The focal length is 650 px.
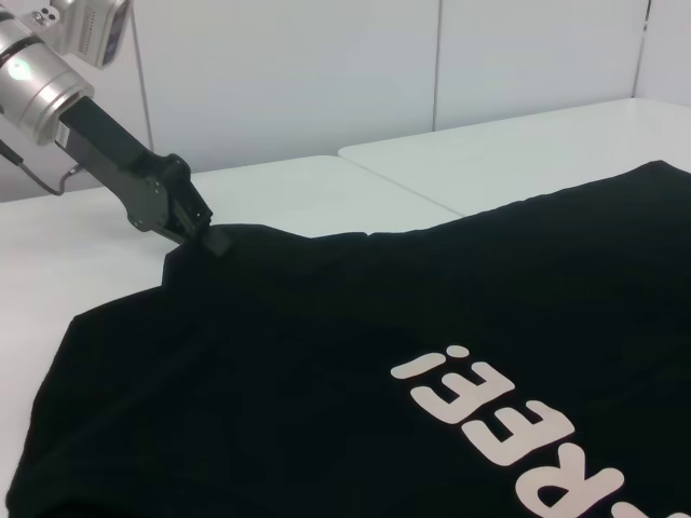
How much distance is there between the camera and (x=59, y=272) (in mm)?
526

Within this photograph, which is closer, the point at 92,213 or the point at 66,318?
the point at 66,318

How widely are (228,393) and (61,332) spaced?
14.6 centimetres

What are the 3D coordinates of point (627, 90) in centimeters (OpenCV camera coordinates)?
(45.9, -28.4, 110.0)

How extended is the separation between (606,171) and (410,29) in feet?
1.04

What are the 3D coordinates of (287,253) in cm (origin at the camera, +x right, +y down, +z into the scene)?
(-5.3, -0.6, 53.7)

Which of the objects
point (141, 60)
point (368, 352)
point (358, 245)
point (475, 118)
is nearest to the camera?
point (368, 352)

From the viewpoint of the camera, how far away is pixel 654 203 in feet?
2.15

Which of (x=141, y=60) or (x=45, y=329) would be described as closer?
(x=45, y=329)

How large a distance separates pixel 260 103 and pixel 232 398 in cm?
53.2

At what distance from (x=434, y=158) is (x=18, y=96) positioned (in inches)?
19.23

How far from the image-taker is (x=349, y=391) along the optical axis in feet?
1.22

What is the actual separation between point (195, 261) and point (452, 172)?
0.36 meters

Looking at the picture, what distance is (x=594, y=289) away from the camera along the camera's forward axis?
48.7cm

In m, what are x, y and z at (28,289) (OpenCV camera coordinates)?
(-0.244, 0.022, 0.498)

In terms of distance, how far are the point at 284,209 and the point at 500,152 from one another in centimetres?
32.8

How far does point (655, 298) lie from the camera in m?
0.47

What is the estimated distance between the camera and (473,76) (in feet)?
3.10

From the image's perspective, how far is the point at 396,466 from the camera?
0.32 m

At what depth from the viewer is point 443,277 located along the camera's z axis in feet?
1.64

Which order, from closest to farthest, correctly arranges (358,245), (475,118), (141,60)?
(358,245), (141,60), (475,118)

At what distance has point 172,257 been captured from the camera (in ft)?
1.73
